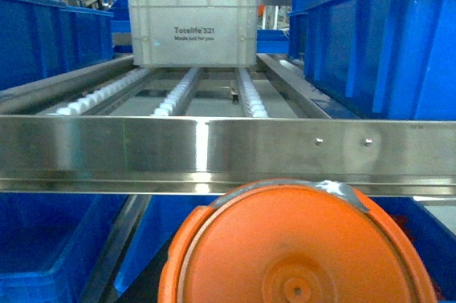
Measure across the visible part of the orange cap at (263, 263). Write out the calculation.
True span ≈ 5.1 cm
Endpoints: (166, 263), (421, 263)
Span in the image = 421 - 166 = 255 px
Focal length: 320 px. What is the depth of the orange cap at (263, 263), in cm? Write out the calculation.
Distance = focal length · true span / span in the image = 320 · 5.1 / 255 = 6.4 cm
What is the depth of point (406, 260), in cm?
6.4
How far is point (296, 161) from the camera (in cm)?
37.0
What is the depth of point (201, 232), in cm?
6.6
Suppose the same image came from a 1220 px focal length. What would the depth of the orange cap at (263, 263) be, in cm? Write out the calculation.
Distance = focal length · true span / span in the image = 1220 · 5.1 / 255 = 24.4 cm
